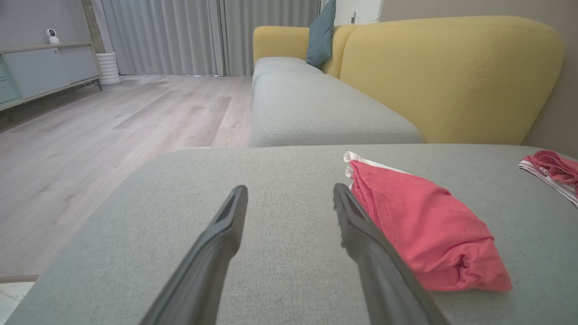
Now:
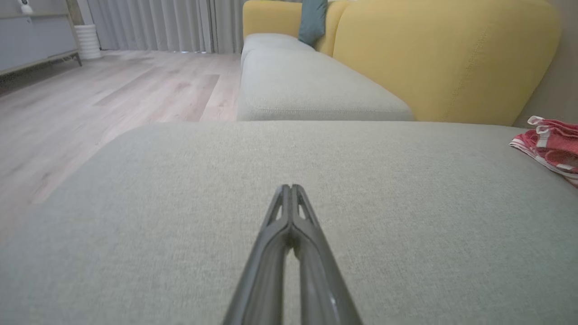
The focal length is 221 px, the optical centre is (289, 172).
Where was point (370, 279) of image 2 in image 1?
hidden
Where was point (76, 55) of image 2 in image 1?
[97, 80]
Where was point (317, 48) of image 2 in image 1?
[324, 70]
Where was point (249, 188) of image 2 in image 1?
[269, 216]
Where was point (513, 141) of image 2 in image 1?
[521, 163]
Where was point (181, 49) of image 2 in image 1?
[195, 73]
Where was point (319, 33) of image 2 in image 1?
[326, 56]
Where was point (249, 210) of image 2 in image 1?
[270, 237]
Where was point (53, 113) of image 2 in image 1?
[76, 137]
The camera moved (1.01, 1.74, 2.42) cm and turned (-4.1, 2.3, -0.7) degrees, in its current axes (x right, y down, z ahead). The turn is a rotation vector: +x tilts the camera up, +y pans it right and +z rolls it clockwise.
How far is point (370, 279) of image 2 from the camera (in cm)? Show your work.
In image 1: hidden, so can't triangulate
Depth ≈ 19.2 cm
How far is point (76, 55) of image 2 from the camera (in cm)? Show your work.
In image 1: (97, 80)
Lens distortion: too large to triangulate
Depth ≈ 220.9 cm
